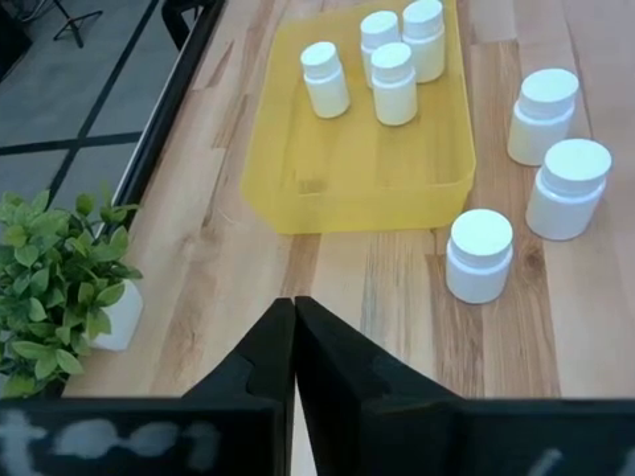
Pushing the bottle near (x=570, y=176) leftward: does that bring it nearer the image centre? Yes
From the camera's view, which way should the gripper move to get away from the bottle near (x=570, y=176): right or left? Left
